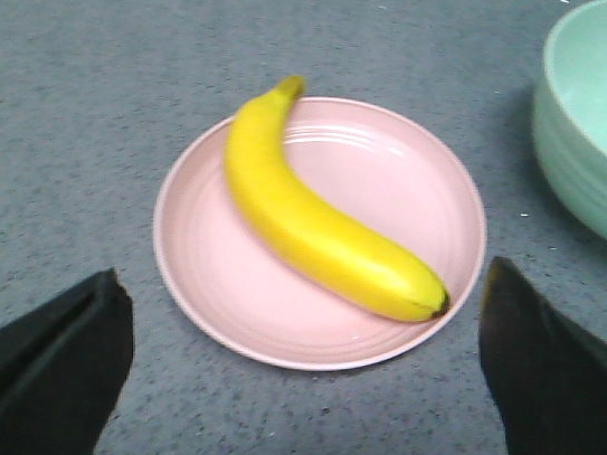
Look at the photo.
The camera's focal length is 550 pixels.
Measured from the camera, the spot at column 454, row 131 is 40.9 centimetres away.
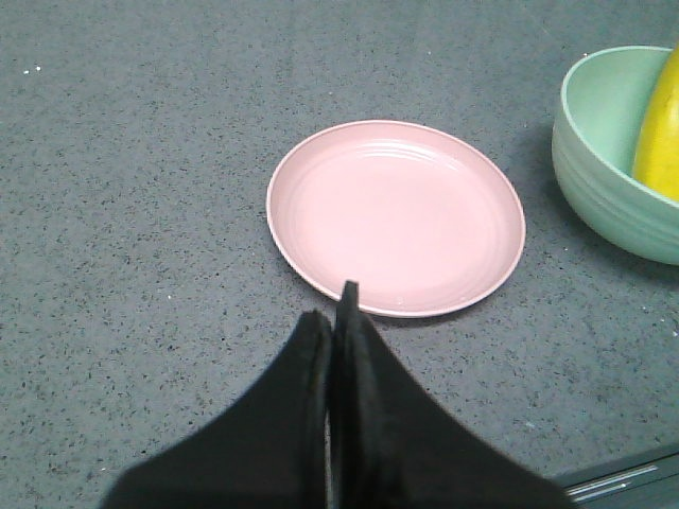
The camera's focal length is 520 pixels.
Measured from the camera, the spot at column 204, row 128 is 47.8 centimetres away.
